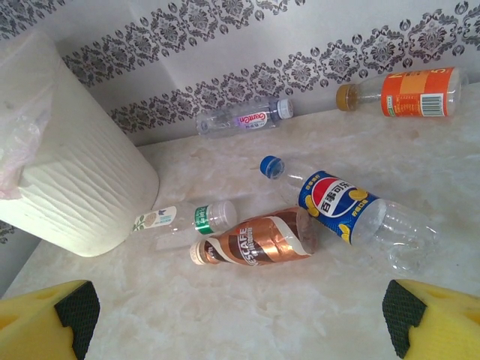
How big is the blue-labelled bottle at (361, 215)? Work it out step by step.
Real size ≈ 22.4 cm
Endpoints: (262, 161), (429, 252)
Size in pixels = √((429 - 262)² + (252 - 161)²) = 190 px
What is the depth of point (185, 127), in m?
0.640
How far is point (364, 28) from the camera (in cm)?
39.7
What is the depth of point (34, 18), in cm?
51.1
